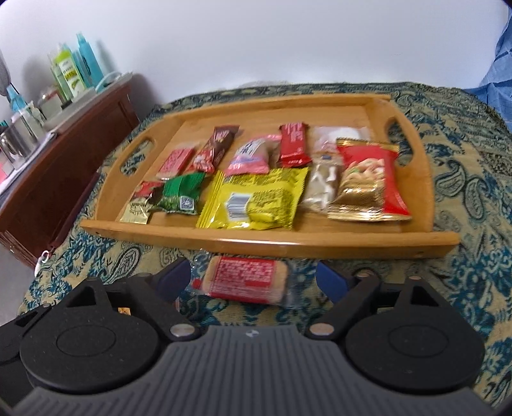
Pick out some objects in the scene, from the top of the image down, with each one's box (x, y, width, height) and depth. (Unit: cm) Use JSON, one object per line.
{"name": "wooden tray", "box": [81, 94, 378, 165], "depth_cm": 16.1}
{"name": "red wrapped snack", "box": [279, 122, 32, 46], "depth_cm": 23.4}
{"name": "red wrapped snack", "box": [192, 125, 47, 48], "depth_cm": 26.2}
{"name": "clear snack packet", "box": [309, 126, 61, 28], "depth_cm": 24.2}
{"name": "red wrapped snack", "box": [224, 134, 57, 42], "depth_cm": 23.0}
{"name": "red wrapped snack", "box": [328, 141, 83, 80], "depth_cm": 16.1}
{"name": "red wrapped snack", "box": [156, 147, 39, 33], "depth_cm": 29.6}
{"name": "yellow snack packet", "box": [196, 168, 112, 62], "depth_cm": 19.3}
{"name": "green candy wrapper", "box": [153, 172, 52, 43], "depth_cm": 21.7}
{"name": "brown candy wrapper", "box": [120, 181, 44, 43], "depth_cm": 24.8}
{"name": "red candy packet", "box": [131, 181, 33, 19], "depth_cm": 25.5}
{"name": "red gold snack bag", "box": [192, 256, 96, 49], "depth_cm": 17.0}

